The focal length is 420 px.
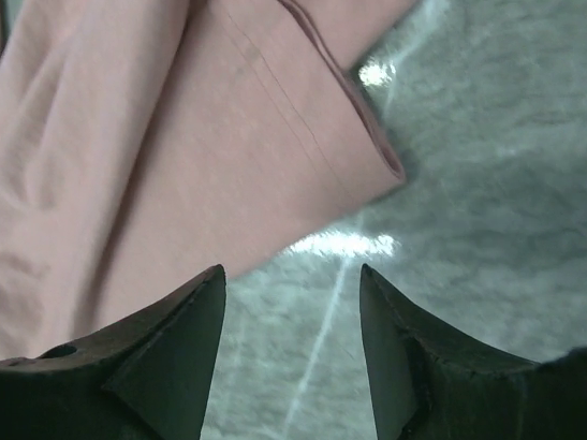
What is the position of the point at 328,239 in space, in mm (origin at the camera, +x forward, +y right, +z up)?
(193, 16, -9)

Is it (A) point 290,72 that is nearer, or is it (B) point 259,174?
(A) point 290,72

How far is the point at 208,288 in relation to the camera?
0.125 metres

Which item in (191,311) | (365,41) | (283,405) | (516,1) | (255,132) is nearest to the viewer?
(191,311)

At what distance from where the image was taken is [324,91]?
16.5cm

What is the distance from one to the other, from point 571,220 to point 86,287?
0.252 metres

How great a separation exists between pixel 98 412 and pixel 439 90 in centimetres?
14.8

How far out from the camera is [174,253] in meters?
0.233

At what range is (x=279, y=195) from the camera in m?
0.195

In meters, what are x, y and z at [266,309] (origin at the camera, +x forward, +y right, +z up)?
(0.218, -0.014, -0.046)

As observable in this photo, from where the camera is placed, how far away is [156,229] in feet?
0.765

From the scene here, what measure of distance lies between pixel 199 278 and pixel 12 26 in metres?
0.204

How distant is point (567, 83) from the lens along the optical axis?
14.0cm

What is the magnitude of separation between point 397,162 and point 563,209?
0.063 m

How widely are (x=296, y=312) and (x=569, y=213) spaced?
0.127 meters

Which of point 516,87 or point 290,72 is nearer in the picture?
point 516,87

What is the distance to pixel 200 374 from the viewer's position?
0.116 metres

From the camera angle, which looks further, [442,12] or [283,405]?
[283,405]

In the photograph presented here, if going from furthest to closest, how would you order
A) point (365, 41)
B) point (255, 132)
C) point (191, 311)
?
1. point (255, 132)
2. point (365, 41)
3. point (191, 311)

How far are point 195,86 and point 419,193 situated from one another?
111mm

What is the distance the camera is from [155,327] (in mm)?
91

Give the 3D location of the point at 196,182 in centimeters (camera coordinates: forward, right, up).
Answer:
(21.3, -4.8, 1.8)

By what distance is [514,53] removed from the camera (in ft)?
0.471
